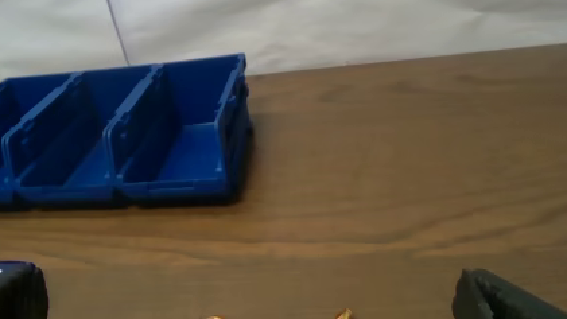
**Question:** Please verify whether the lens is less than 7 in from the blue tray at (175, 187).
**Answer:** No

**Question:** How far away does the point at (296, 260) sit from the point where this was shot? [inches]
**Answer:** About 12.9 in

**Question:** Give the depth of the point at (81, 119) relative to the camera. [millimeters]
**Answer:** About 472 mm

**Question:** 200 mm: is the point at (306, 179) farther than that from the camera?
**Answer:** Yes

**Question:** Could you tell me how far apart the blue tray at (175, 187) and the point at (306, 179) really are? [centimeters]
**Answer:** About 11.8 cm

